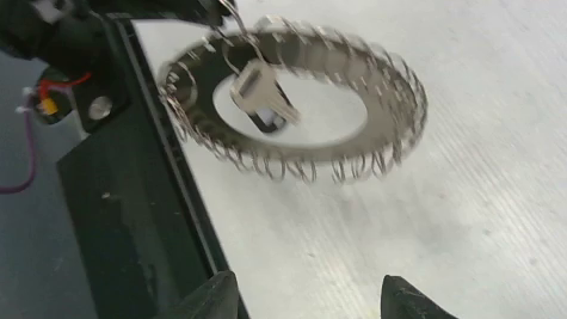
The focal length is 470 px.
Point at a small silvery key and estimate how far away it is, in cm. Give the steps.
Position in the image: (254, 91)
Edge pixels: (243, 110), (278, 89)
Size in the image = sqrt((278 - 243)^2 + (110 - 89)^2) = 41 px
Physical size: about 1.9 cm
Distance = focal length * physical size / size in the image = 470 * 1.9 / 41 = 21.8 cm
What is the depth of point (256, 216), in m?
0.430
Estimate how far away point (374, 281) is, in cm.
37.5
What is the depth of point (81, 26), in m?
0.520
